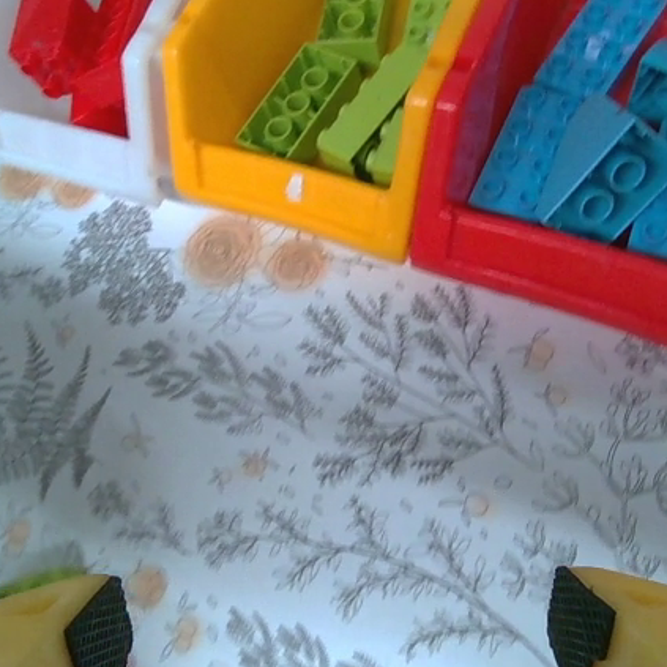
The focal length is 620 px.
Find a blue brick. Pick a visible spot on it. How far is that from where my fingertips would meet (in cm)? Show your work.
Where the fingertips would meet: pixel (338, 599), depth ≈ 9.3 cm
Blue brick: pixel (510, 185), depth ≈ 25.7 cm
Ahead = object depth - fingertip depth = 25.7 - 9.3 = 16.4 cm
Right of the fingertips ≈ 7.4 cm
Down from the fingertips ≈ -11.1 cm
Total distance = √(ahead² + right² + down²) = √(16.4² + 7.4² + (-11.1)²) = 21.1 cm
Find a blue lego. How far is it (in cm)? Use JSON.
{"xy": [618, 18], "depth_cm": 27.3}
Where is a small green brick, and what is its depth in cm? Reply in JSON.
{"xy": [320, 81], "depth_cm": 30.5}
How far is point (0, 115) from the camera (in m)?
0.316
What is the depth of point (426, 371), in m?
0.267
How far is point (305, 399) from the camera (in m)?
0.276
